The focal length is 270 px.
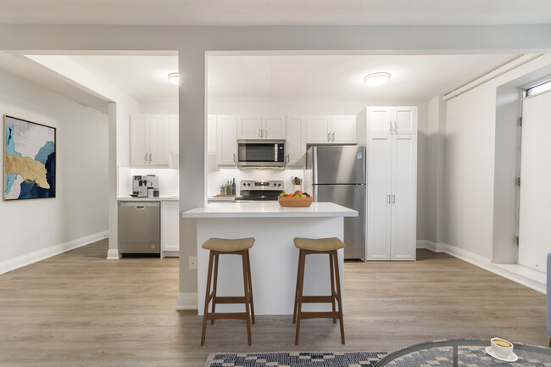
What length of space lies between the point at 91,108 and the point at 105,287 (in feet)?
12.2

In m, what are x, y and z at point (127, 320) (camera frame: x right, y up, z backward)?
(-1.27, -1.18, -2.35)

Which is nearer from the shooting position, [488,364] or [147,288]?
[488,364]

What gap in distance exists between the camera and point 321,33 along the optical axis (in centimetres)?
259

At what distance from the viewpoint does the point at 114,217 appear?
4.34 m

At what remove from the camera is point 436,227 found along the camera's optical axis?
4.75 metres

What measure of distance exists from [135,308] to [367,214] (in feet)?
10.8

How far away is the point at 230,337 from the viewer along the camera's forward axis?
2109 mm

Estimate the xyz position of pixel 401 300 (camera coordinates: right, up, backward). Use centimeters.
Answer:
(127, -118, -278)

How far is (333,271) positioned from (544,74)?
3.50 meters

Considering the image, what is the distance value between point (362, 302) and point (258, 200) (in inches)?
97.2

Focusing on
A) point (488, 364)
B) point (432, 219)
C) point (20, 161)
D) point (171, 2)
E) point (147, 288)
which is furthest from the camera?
point (432, 219)

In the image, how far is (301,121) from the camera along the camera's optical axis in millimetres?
4734

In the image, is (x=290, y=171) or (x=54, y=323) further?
(x=290, y=171)

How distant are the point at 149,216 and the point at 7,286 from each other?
5.68 ft

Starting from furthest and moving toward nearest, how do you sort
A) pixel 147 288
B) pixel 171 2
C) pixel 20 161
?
pixel 20 161
pixel 147 288
pixel 171 2

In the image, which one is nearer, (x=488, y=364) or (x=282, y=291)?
(x=488, y=364)

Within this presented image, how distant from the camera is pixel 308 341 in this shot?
2.05 meters

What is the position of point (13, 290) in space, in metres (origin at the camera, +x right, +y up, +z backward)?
(-2.85, -1.16, -2.97)

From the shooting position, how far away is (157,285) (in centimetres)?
318

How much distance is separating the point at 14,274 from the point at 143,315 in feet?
7.83

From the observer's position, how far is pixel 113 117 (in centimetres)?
438

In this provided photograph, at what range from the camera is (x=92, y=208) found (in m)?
5.34
